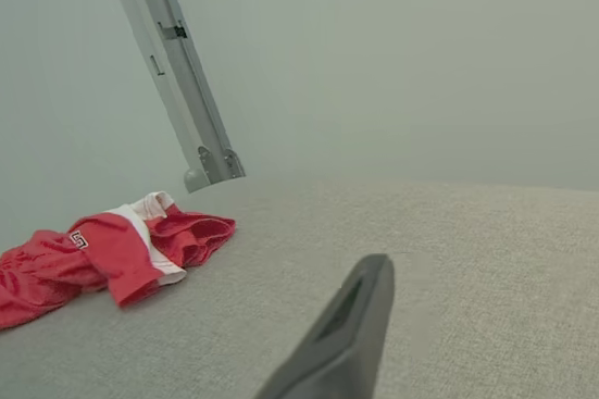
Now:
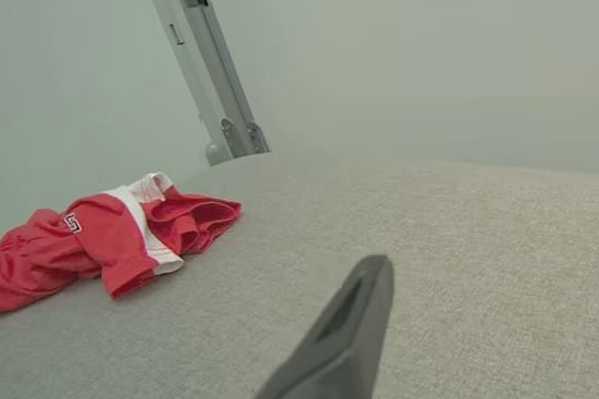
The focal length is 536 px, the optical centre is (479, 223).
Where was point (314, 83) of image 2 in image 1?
[292, 110]
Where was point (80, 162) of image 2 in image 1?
[62, 188]
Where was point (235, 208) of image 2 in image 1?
[230, 224]
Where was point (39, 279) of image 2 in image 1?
[46, 294]
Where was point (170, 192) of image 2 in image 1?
[171, 210]
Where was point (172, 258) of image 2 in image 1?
[175, 269]
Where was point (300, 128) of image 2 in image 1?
[277, 154]
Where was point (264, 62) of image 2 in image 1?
[242, 91]
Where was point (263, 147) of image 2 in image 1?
[239, 172]
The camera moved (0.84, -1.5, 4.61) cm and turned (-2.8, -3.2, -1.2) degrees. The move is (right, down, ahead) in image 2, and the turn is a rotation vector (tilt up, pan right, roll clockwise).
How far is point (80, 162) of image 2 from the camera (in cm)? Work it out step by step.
Same point in image 1: (62, 188)
Lens distortion: too large to triangulate
Estimated depth ≈ 82.2 cm
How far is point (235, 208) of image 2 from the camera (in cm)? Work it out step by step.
Same point in image 1: (230, 224)
Lens distortion: small
Corrected for the turn = (230, 224) rotated by (2.8, 3.2, 1.2) degrees = (266, 193)
Disparity in x = 266 - 235 = 31 px
Pixels from centre = 266 - 479 = -213 px
Depth = (focal length × move right - pixels from centre × move ahead) / disparity = (536 × 0.84 - (-213) × 4.61) / 31 = (450.24 - (-981.93)) / 31 = 1432.17 / 31 = 46.2 cm
